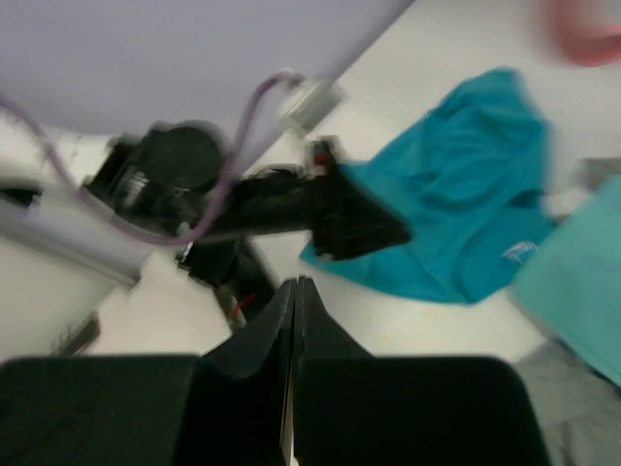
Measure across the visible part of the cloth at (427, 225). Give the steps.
True span ~ 28.6 cm
Edge pixels: (354, 281), (546, 136)
Apparent span = sqrt((546 - 354)**2 + (281 - 136)**2) = 241 px
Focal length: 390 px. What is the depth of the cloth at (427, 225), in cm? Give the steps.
Depth = focal length * true span / apparent span = 390 * 28.6 / 241 = 46.3 cm
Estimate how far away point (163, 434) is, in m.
0.03
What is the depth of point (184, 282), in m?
0.75
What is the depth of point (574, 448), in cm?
30.7
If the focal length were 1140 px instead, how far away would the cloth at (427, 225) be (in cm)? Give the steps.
Depth = focal length * true span / apparent span = 1140 * 28.6 / 241 = 135.3 cm
